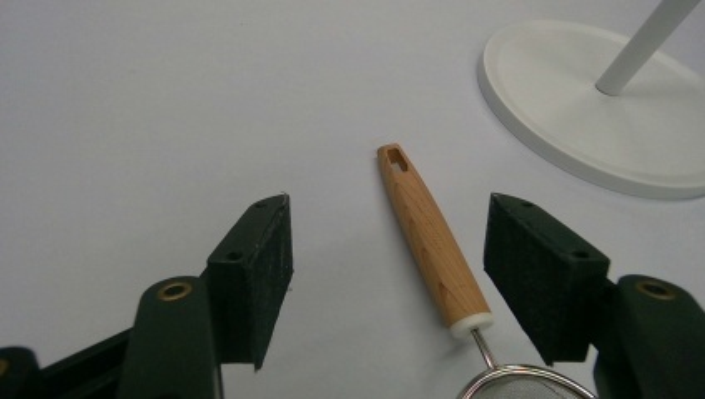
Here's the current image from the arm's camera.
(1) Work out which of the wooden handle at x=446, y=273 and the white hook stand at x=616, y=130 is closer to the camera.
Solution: Going with the wooden handle.
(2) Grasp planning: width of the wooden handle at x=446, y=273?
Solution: Close to 2.1 cm.
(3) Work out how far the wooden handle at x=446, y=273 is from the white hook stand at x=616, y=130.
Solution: It comes to 20.0 cm.
